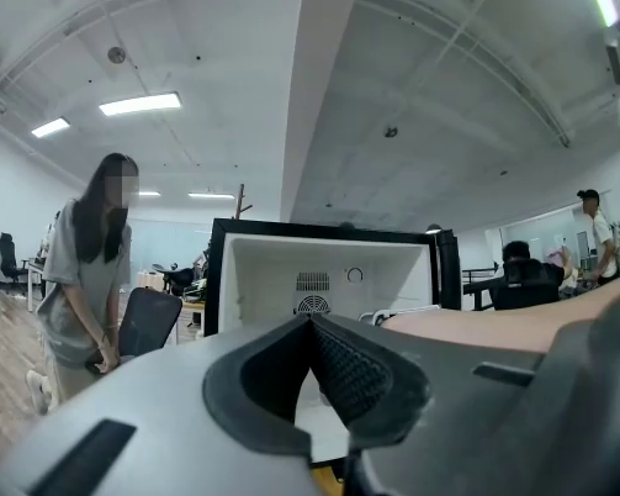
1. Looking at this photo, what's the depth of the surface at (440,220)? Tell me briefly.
Roughly 5.53 m from the viewpoint.
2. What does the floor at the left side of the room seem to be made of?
Wood or wood-look planks
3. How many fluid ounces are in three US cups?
24 fluid ounces
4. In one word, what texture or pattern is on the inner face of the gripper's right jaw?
Textured
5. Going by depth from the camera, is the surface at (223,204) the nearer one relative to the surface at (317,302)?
no
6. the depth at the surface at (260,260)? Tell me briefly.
Roughly 0.42 m.
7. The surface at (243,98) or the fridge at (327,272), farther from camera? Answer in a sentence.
I think the surface at (243,98).
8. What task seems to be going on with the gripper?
Reaching into an open, box-like appliance
